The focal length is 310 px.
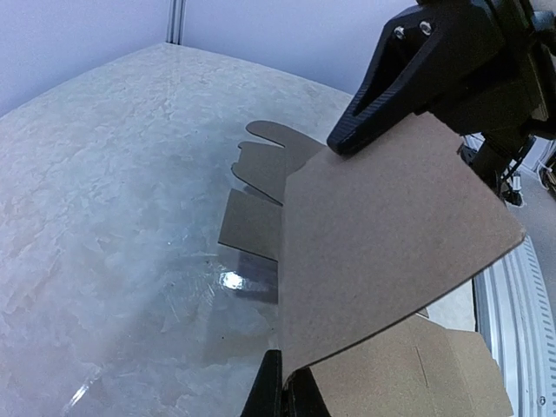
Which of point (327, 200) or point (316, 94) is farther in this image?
point (316, 94)

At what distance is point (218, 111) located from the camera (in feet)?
1.439

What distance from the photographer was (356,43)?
588 millimetres

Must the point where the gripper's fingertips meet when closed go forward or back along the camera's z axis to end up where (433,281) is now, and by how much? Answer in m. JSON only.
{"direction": "back", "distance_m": 0.031}

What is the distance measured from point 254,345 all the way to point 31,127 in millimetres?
420

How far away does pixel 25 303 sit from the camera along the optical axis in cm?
17.8

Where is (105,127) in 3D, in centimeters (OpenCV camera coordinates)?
(-23.4, -11.0, 36.0)

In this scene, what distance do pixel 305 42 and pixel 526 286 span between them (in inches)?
24.98

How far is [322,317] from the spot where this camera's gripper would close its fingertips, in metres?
0.026

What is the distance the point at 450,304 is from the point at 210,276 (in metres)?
0.234

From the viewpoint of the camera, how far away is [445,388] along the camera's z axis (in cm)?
18.6

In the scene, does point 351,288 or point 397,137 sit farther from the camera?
point 397,137

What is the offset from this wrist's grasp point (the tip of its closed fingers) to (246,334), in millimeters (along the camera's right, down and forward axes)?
(-25, 42, 118)

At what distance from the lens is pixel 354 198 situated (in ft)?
0.350

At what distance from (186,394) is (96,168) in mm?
256

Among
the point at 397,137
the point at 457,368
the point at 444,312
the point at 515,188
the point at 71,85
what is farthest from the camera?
the point at 515,188

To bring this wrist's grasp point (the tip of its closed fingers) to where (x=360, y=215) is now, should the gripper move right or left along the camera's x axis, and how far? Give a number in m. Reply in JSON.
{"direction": "right", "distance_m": 0.026}

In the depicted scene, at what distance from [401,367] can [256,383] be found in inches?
6.83

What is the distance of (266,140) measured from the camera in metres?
0.399

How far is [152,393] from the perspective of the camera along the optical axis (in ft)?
0.543

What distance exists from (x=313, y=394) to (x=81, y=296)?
212 millimetres

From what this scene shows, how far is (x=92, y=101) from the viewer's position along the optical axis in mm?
403

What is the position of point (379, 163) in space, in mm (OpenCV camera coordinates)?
(37, -16, 107)

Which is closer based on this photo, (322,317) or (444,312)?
(322,317)

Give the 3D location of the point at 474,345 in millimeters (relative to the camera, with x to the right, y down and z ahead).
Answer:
(184, 128, 228)

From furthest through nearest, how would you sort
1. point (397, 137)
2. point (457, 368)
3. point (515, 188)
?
point (515, 188) → point (457, 368) → point (397, 137)

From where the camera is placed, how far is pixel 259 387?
0.232ft
